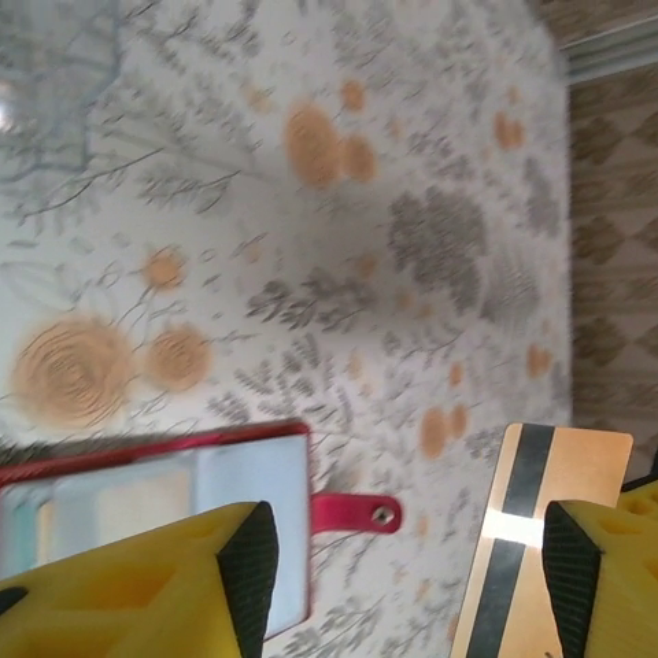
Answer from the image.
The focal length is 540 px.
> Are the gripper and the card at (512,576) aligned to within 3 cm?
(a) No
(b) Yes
(a)
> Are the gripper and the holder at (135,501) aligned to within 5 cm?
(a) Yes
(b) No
(b)
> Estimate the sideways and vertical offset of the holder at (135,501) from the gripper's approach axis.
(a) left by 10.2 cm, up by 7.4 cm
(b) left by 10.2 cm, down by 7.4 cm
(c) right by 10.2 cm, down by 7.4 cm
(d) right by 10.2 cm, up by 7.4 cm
(b)
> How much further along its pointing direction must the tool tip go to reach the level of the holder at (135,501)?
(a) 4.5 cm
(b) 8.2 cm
(b)
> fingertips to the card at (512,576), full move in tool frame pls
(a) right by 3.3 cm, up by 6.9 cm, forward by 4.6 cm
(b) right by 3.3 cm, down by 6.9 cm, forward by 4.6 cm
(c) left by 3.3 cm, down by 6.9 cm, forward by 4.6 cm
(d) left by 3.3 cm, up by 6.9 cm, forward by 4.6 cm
(b)
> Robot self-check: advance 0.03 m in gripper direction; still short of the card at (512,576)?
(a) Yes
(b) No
(a)
